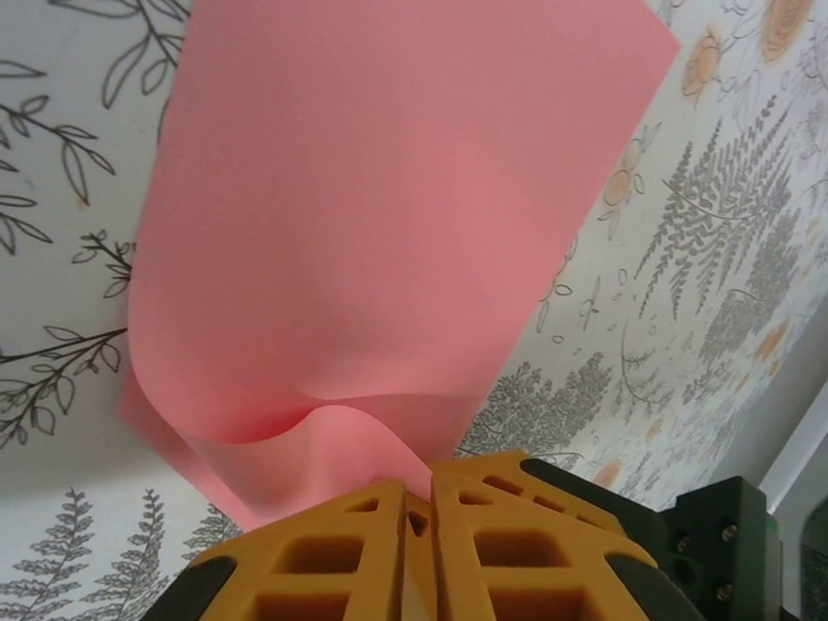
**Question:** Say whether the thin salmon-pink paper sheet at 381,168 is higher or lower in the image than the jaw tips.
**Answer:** Higher.

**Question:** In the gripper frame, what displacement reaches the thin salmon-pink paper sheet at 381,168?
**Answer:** Left by 0.7 centimetres, up by 5.5 centimetres, forward by 2.5 centimetres.

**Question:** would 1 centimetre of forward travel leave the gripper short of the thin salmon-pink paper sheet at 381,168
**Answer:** Yes.

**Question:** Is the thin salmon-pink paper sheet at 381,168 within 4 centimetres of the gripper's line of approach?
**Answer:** No.

